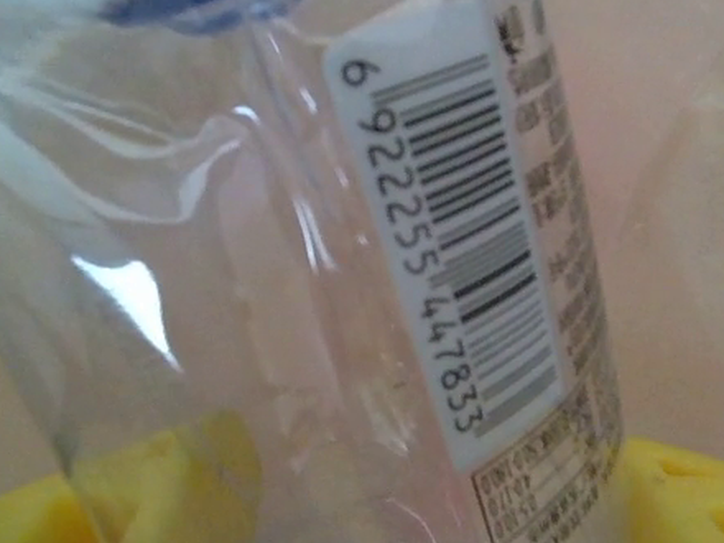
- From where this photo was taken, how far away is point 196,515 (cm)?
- 7.2 cm.
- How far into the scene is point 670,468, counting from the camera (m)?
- 0.077 m.
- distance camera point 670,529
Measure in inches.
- 2.6 in.
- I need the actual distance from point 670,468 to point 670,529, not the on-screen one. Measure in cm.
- 1.3 cm.
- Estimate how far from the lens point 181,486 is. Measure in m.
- 0.076 m.
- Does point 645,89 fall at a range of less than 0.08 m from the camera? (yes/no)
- No.
